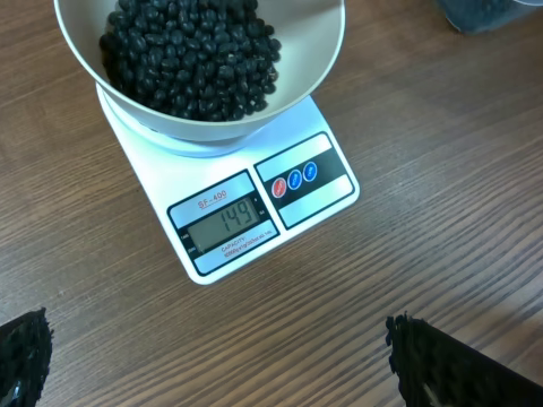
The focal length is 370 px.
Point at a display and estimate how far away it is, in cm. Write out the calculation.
Location: (236, 216)
Opposite edges: (193, 241), (253, 208)
Apparent span = sqrt((253 - 193)^2 + (241 - 208)^2) = 68 px
Real span ≈ 5.1 cm
Depth = focal length * real span / apparent span = 370 * 5.1 / 68 = 27.7 cm
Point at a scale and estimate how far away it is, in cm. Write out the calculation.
Location: (244, 190)
Opposite edges: (144, 190), (313, 102)
Apparent span = sqrt((313 - 144)^2 + (190 - 102)^2) = 191 px
Real span ≈ 15.0 cm
Depth = focal length * real span / apparent span = 370 * 15.0 / 191 = 29.1 cm
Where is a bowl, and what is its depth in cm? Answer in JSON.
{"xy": [308, 20], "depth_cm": 25.4}
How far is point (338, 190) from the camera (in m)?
0.289
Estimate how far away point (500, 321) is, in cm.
30.5
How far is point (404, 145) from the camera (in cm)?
32.8
